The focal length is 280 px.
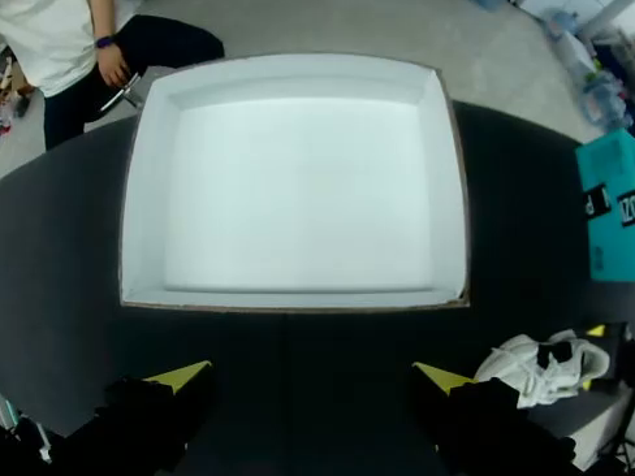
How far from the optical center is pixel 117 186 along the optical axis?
356mm

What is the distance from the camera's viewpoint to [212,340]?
337 millimetres

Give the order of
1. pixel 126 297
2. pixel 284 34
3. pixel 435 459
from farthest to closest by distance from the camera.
pixel 284 34 → pixel 435 459 → pixel 126 297

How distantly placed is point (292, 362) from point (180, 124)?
15.26 inches

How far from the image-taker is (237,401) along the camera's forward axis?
0.33 m

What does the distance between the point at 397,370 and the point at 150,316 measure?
36.4cm

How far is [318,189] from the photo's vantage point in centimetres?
35.5

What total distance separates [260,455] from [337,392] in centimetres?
17.0

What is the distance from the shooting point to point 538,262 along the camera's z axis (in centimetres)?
35.2

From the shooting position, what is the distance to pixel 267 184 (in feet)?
1.16

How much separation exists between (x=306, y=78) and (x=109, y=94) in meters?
0.86

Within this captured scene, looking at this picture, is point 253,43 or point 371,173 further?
point 253,43

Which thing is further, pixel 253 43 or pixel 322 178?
pixel 253 43

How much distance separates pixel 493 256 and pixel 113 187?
1.994ft

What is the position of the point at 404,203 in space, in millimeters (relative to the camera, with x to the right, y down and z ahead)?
(116, -48, 355)

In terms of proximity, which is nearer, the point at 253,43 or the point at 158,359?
the point at 158,359

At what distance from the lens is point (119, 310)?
0.34m

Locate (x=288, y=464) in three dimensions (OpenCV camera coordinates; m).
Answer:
(-0.045, 0.350, 0.317)

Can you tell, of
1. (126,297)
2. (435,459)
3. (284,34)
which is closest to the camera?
(126,297)

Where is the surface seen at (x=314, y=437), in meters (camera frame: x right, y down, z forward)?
(-0.004, 0.289, 0.324)

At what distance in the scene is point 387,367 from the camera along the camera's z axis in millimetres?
336

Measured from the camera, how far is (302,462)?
318mm

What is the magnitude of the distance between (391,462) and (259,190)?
463mm
